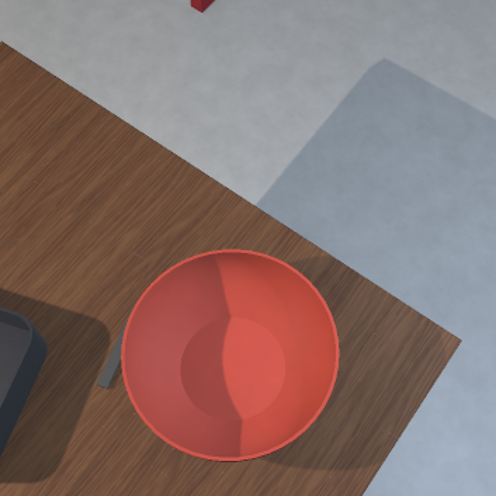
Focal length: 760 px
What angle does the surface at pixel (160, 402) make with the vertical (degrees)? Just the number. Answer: 45
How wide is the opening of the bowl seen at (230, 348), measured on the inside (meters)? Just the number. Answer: 0.240
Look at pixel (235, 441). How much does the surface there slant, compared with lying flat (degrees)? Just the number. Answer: 43
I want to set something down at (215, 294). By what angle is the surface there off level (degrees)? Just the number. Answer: 41
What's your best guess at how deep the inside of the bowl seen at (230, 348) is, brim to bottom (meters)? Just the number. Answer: 0.079
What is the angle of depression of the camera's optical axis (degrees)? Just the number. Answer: 66
